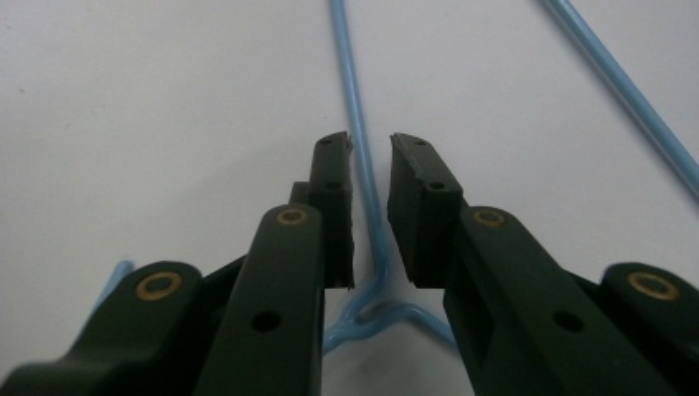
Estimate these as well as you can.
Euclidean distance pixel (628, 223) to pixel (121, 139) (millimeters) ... 166
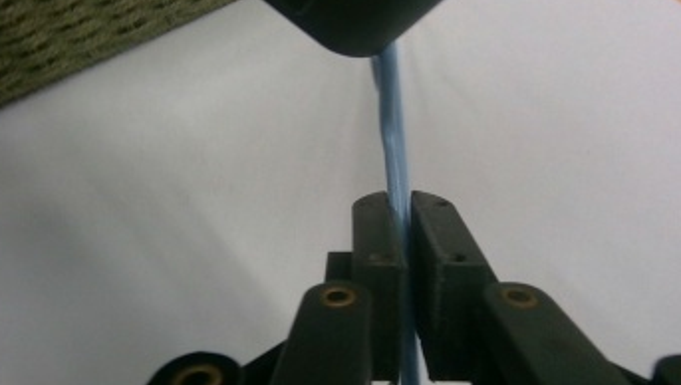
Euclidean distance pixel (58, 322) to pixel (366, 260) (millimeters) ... 206
